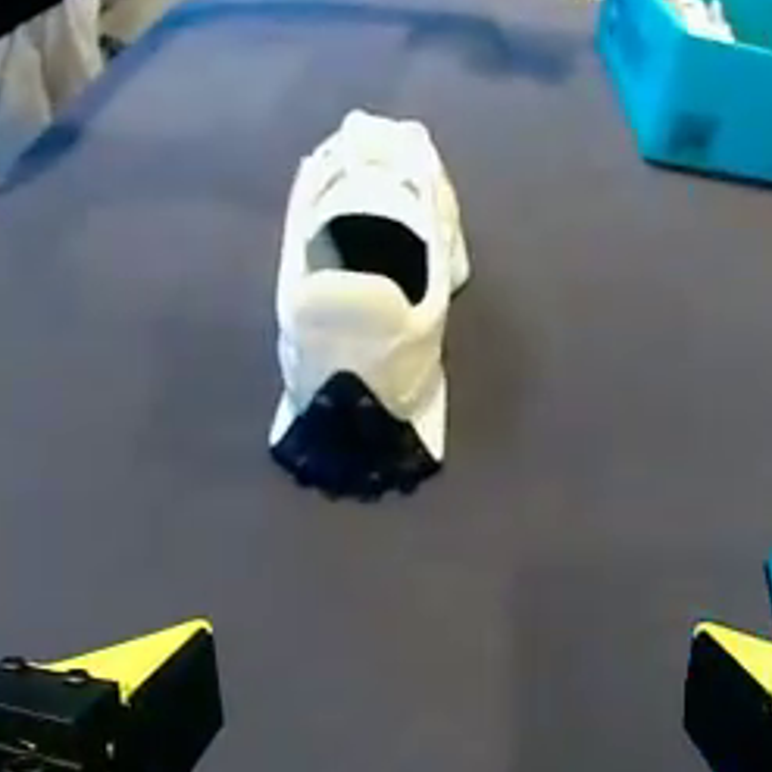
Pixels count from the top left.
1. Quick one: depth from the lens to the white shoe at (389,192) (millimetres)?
328 millimetres.
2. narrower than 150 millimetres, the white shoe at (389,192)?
Yep.
